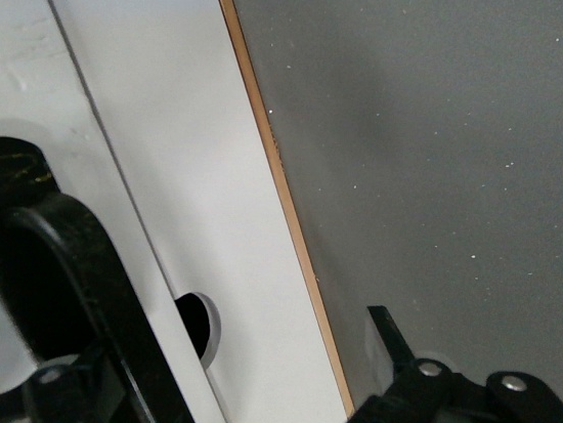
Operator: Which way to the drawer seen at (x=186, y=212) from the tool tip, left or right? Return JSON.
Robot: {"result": "left"}
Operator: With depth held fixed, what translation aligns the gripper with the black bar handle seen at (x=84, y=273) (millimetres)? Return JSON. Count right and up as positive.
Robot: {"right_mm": -45, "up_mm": 42}
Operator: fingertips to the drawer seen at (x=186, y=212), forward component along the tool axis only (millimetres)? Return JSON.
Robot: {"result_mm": 24}
